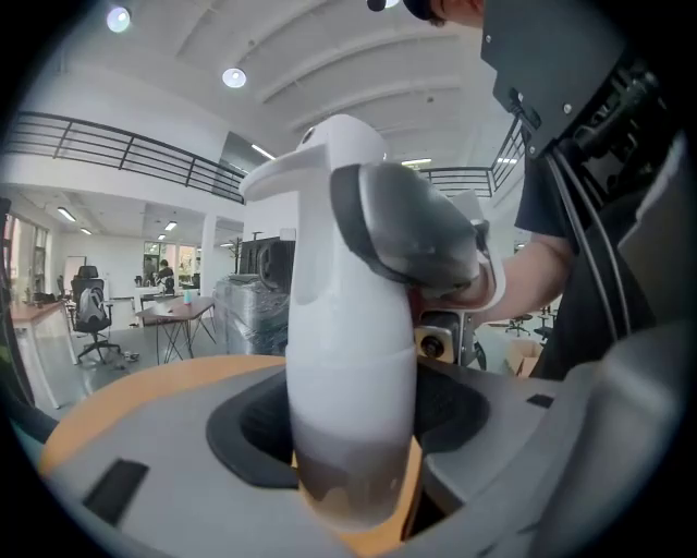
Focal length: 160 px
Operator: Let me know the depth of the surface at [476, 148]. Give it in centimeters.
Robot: 459.8 centimeters
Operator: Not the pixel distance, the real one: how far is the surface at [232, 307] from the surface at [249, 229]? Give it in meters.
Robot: 4.204 meters
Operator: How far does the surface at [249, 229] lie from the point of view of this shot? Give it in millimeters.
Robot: 4755 millimeters
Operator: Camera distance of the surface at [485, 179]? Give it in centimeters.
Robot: 395.6 centimeters
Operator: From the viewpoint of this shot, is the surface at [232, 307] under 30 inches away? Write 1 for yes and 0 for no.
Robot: 0
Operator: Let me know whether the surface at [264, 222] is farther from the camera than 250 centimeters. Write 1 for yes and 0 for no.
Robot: 1
